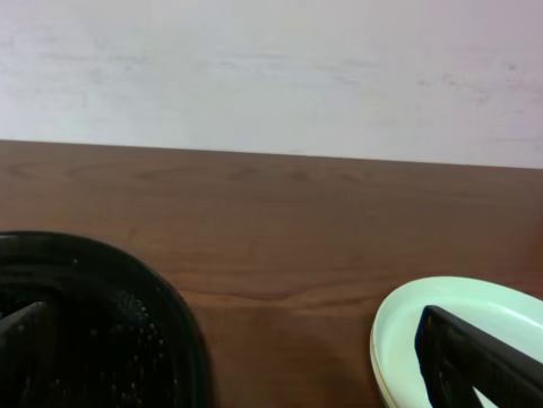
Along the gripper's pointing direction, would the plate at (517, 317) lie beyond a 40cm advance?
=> No.
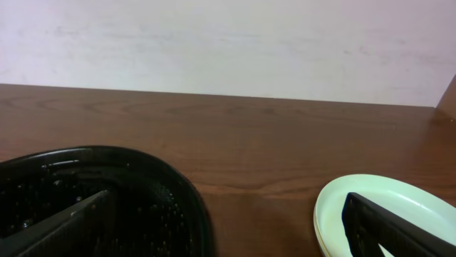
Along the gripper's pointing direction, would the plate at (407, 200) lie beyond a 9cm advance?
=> Yes.
